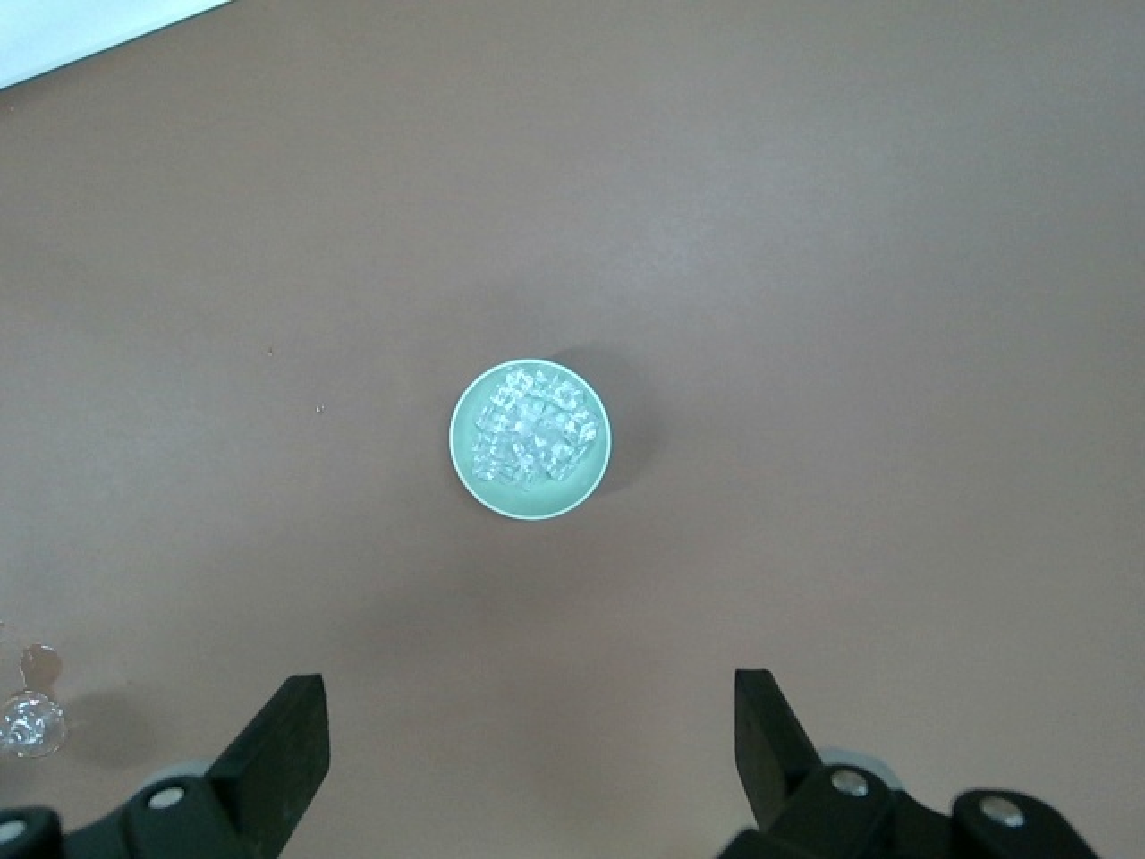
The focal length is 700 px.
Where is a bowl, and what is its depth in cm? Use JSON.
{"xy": [471, 478], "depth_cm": 58.6}
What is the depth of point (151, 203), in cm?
61.1
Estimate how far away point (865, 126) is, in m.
0.57
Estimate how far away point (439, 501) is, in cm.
63.6
